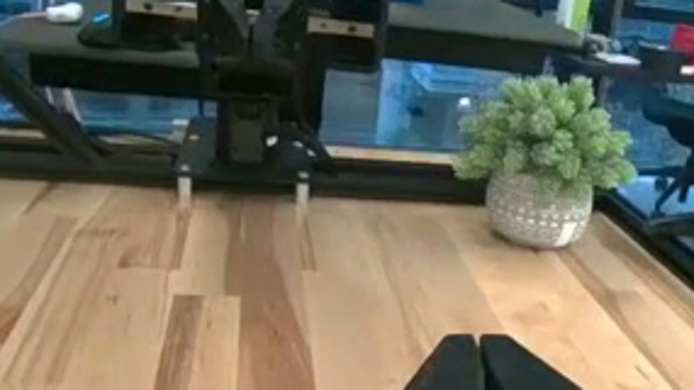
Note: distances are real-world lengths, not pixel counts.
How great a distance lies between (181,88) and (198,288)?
20.77 inches

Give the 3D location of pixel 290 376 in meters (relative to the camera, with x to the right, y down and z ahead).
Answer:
(-0.031, 0.103, 0.449)

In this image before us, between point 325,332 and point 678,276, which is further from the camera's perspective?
point 678,276

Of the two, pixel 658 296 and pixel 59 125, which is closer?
pixel 658 296

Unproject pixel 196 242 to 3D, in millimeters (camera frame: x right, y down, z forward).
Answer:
(-115, 37, 622)

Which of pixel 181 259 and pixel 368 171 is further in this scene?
pixel 368 171

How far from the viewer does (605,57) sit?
2258 millimetres

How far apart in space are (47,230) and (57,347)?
7.10 inches

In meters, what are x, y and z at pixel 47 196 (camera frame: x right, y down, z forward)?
(-0.249, 0.002, 0.684)

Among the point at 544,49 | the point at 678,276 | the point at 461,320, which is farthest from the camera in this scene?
the point at 544,49

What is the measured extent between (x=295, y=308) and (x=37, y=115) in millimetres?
330

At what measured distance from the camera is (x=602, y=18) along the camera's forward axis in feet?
11.714

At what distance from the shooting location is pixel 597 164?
2.054 feet

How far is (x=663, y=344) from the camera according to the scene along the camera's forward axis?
52.0cm

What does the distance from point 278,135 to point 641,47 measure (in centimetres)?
189.7

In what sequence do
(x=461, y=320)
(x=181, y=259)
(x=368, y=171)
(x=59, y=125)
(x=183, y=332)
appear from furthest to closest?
1. (x=368, y=171)
2. (x=59, y=125)
3. (x=181, y=259)
4. (x=461, y=320)
5. (x=183, y=332)

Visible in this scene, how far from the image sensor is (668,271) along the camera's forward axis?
64.6 centimetres

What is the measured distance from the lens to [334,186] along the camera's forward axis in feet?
2.472

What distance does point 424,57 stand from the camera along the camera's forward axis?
1.143m

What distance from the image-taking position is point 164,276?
0.561 meters

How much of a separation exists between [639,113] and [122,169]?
309.8cm

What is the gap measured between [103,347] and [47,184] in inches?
11.70

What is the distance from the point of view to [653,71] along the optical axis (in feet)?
7.454
